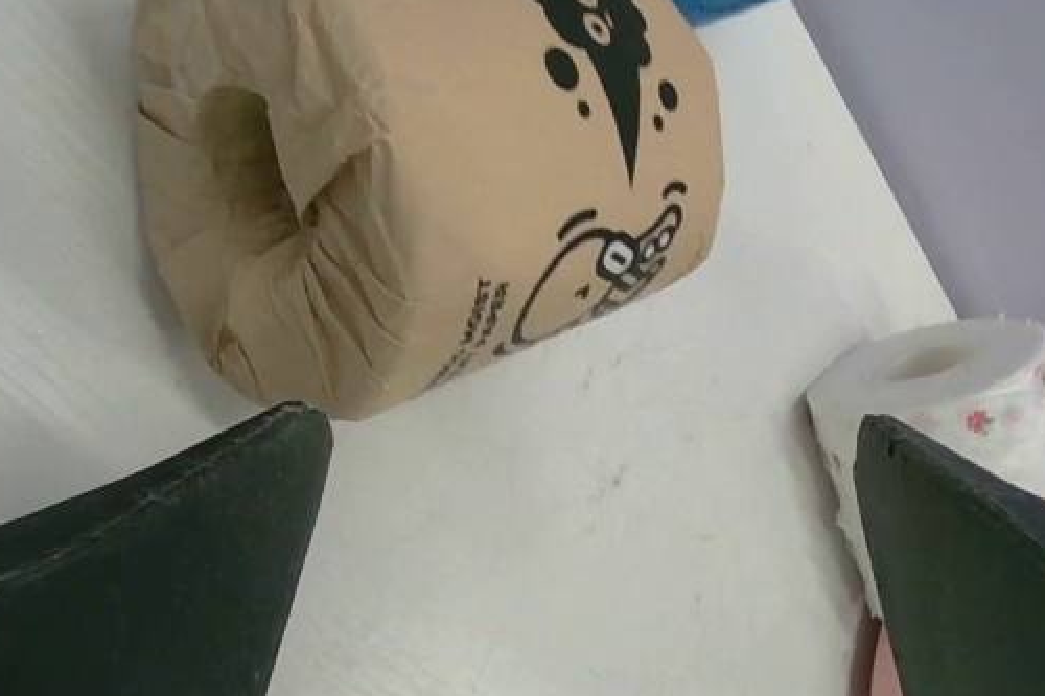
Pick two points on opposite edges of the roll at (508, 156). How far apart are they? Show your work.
Physical span ≈ 13.9 cm
Endpoints: (138, 156), (720, 156)
Span in pixels = 720 - 138 = 582 px
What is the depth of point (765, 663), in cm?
39.4
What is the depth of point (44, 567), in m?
0.079
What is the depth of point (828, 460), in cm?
43.5
